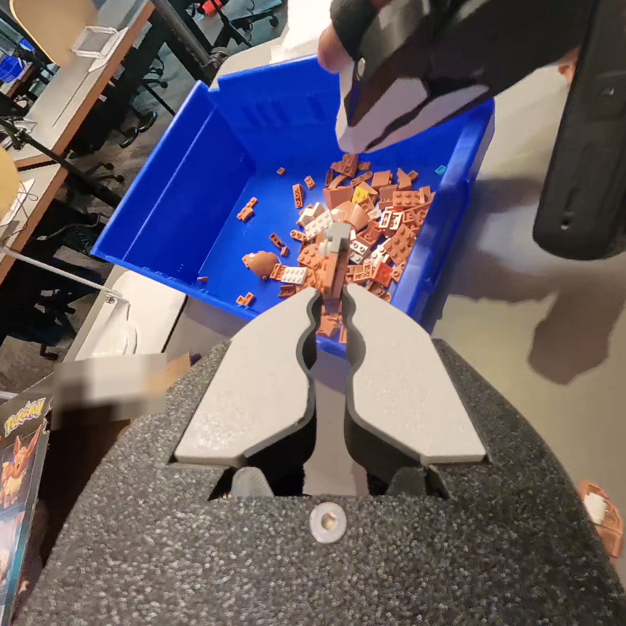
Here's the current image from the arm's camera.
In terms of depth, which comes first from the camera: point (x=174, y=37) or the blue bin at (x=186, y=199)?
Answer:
the blue bin at (x=186, y=199)
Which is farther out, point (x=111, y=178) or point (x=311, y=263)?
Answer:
point (x=111, y=178)
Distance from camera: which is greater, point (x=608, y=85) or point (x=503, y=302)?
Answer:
point (x=503, y=302)
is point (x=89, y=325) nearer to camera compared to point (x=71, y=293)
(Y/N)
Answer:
Y
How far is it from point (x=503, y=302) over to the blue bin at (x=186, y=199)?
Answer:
0.329 m
